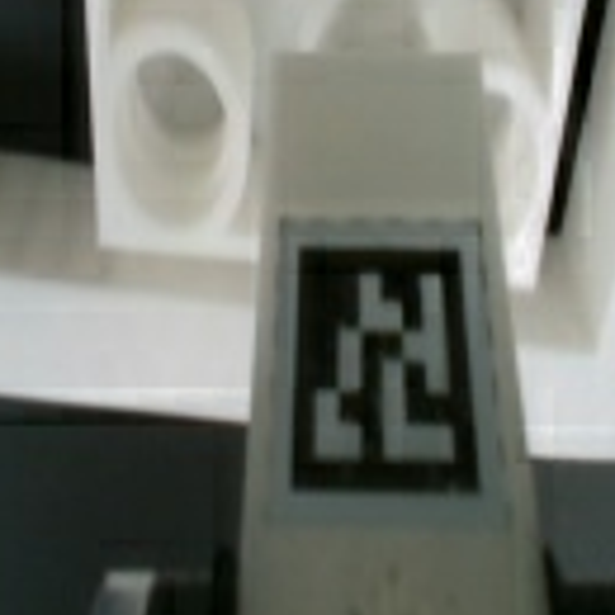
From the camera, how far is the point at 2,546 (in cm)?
24.1

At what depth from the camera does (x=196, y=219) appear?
175 millimetres

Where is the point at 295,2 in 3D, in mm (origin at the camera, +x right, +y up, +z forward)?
(-3, 42, 180)

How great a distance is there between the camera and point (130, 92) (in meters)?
0.175

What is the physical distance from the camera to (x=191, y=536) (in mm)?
240

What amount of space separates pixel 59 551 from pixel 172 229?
98mm

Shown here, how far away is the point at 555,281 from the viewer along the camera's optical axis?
19.2cm

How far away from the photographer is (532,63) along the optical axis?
0.168 meters

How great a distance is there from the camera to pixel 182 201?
7.04 inches

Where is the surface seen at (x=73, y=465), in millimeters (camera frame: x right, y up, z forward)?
(-70, -27, 230)

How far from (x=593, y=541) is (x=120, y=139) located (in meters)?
0.168

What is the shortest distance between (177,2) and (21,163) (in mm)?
56

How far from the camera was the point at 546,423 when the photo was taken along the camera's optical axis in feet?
0.617

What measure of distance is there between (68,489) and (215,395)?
70 millimetres

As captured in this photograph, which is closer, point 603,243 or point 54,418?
point 603,243

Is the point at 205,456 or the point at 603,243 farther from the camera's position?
the point at 205,456

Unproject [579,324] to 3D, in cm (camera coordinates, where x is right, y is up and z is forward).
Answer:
(6.8, -0.2, 18.5)

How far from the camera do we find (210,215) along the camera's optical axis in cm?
17.3

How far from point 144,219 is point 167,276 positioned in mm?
10
